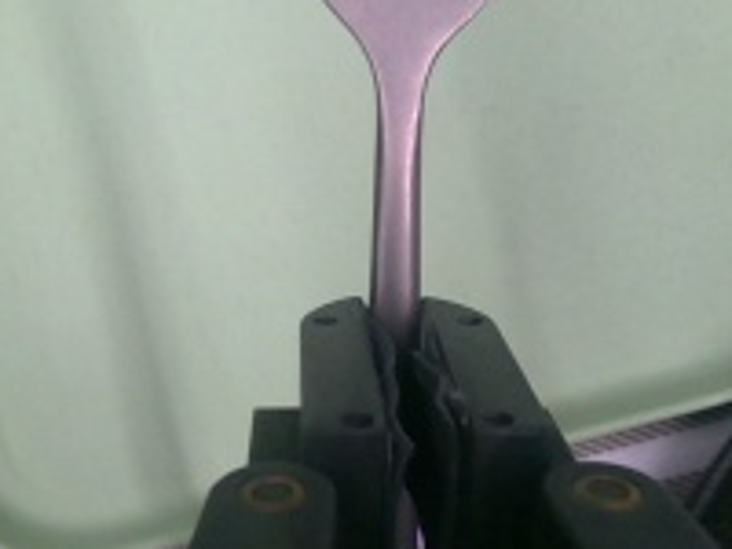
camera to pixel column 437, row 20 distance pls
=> 10 cm
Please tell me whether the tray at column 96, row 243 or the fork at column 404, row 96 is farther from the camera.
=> the tray
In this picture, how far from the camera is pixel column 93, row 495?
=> 20 cm
